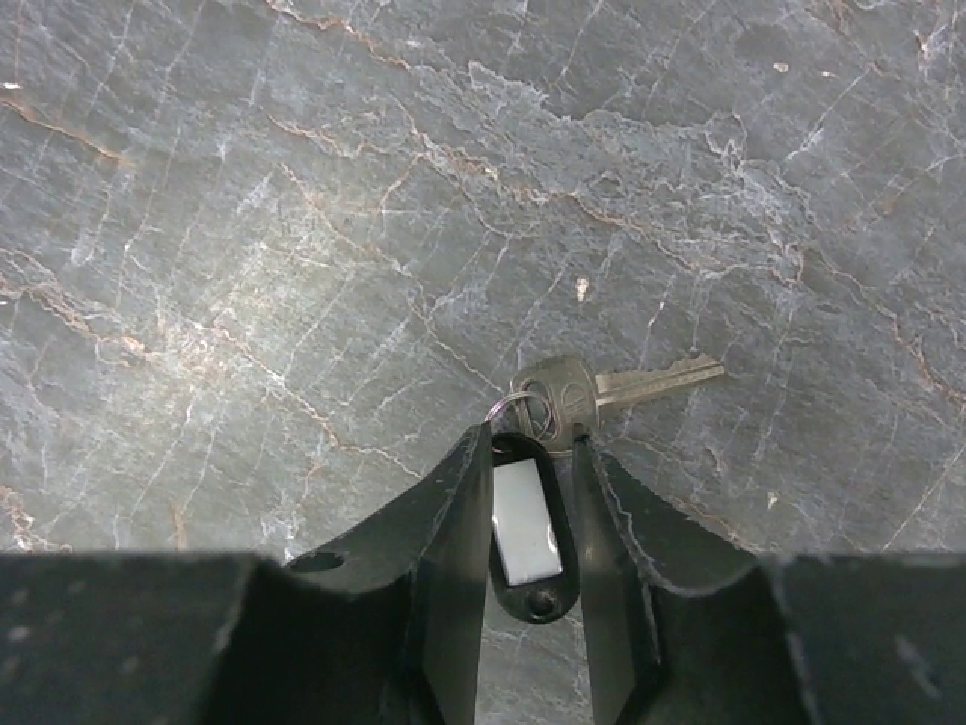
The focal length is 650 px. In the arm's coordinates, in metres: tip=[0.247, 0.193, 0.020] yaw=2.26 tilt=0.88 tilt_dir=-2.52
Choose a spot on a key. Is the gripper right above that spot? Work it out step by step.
Key: at (587, 393)
Going straight down, the gripper lands at: (529, 432)
Offset right in the image ~ 0.015 m
Offset up in the image ~ 0.009 m
Image right, in the arm's axes = (cos(yaw), sin(yaw)) = (cos(2.26), sin(2.26)) = (-0.636, 0.772)
Image up, in the arm's axes = (-sin(yaw), cos(yaw)) = (-0.772, -0.636)
Move = offset right * image right + offset up * image up = 0.015 * (-0.636, 0.772) + 0.009 * (-0.772, -0.636) = (-0.016, 0.006) m
New position = tip + move = (0.247, 0.193) + (-0.016, 0.006) = (0.231, 0.199) m
Length of the move = sqrt((-0.016)**2 + 0.006**2) = 0.017 m
Lined up (within 0.02 m)? 0.017 < 0.02, so yes
